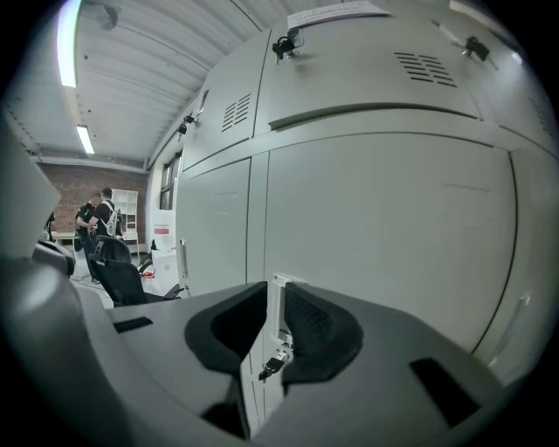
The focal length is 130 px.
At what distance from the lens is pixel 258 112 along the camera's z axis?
0.163m

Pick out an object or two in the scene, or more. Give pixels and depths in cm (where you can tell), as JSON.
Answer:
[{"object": "handle plate", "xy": [278, 319], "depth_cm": 14.9}, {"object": "key", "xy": [272, 367]}]

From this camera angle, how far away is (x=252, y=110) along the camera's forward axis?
6.65 inches

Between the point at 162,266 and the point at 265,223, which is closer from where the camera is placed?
the point at 265,223

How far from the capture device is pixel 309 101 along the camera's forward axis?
0.119 meters

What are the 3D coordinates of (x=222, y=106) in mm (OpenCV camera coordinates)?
(-121, -246, 217)

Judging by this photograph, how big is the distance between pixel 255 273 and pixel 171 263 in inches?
63.23

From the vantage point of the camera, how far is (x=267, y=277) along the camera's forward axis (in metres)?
0.155

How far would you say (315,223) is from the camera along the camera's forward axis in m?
0.125

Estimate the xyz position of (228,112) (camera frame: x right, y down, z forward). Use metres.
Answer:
(-0.097, -0.209, 0.203)

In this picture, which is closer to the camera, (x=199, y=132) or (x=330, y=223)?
(x=330, y=223)

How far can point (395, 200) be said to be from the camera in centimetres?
8.9

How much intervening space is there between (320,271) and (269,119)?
0.190m

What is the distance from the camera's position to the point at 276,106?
0.460 ft

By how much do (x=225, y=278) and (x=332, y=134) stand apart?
0.246 meters

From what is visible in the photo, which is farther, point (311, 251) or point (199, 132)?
point (199, 132)

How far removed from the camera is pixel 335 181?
115 mm

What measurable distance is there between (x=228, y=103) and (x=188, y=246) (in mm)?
326
